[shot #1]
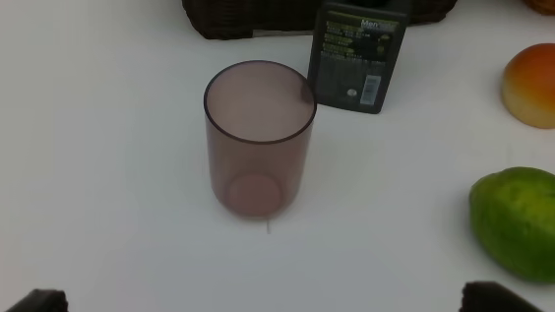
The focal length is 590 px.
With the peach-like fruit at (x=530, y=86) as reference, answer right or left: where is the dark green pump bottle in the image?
Left
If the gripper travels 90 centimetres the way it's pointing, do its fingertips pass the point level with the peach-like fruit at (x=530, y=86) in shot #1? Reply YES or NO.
YES
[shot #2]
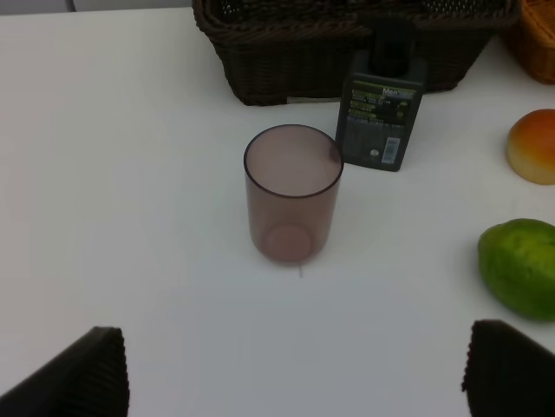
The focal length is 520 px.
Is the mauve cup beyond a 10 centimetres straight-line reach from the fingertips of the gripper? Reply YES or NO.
YES
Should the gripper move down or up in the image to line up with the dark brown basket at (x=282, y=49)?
Up
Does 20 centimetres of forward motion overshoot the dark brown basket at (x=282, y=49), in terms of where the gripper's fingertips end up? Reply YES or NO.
NO
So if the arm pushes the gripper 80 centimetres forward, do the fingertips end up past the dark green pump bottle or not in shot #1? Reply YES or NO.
YES
